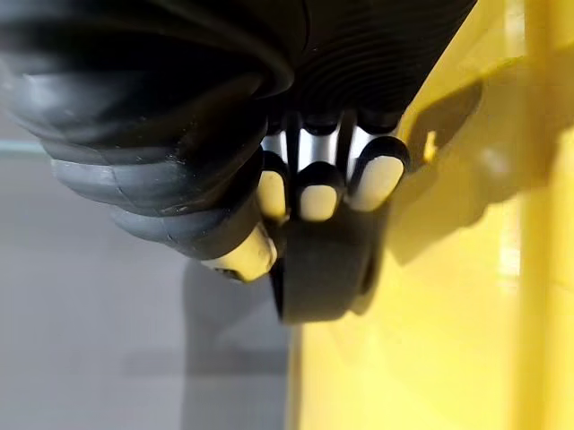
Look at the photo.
> Does the housing near (323,270) lie farther from the camera than the spot at (478,316)? True or false?
true
> Depth check: which is nearer the camera, the spot at (460,408) or the spot at (385,108)?
the spot at (385,108)
> Distance of the spot at (543,391) from the lens?
approx. 3in
> Which has the larger depth value, the spot at (79,22) or the spot at (543,328)?
the spot at (543,328)
> How far away does the spot at (542,37) sit from the point where this was shot?
approx. 3in
> how far apart the housing near (323,270) and the spot at (385,108)
approx. 3in
